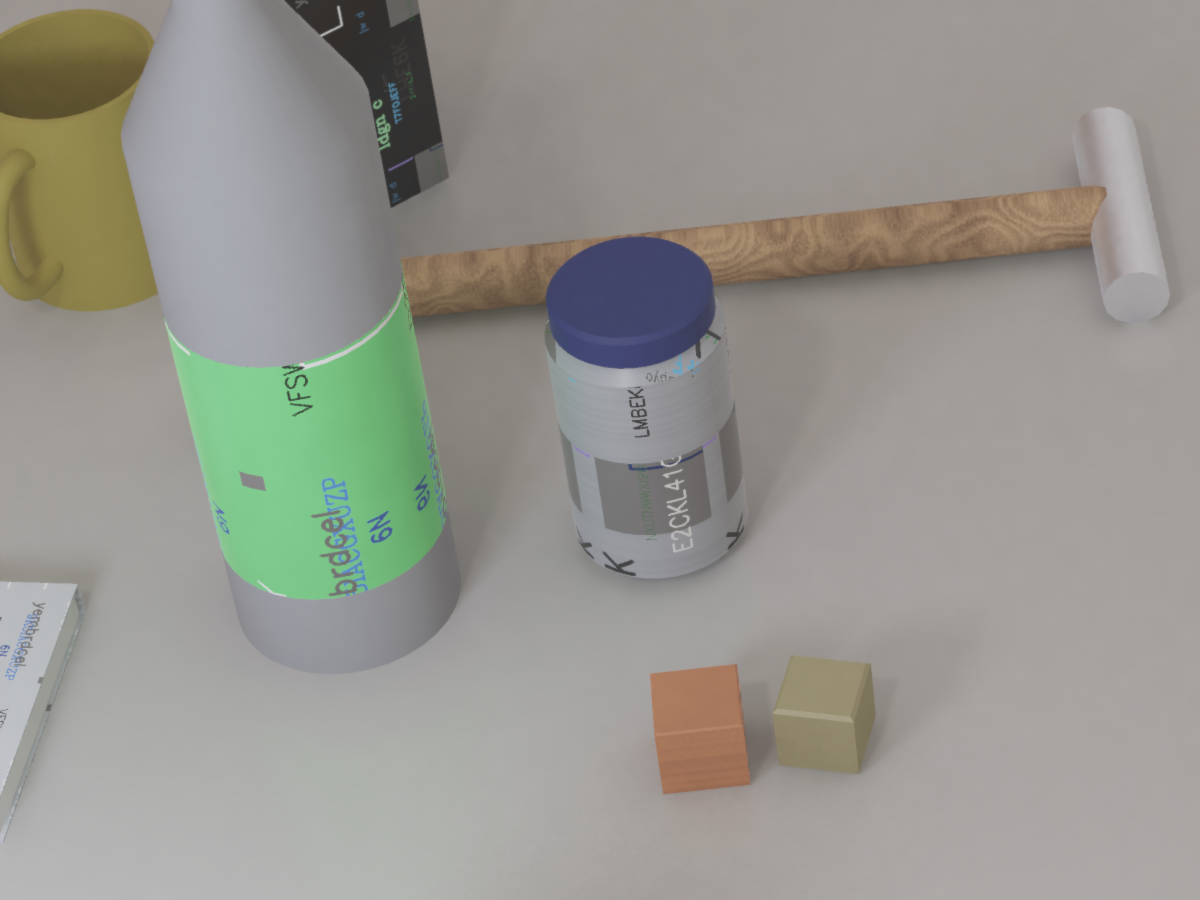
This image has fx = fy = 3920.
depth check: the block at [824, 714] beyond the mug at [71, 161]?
nope
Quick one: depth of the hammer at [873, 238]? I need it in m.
1.62
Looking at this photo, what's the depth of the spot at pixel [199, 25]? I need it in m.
1.32
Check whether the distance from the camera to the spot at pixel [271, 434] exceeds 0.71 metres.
yep
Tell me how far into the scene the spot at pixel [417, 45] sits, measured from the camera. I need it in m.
1.66
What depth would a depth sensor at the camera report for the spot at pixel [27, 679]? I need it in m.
1.49
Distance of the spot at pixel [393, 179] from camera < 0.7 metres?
nope
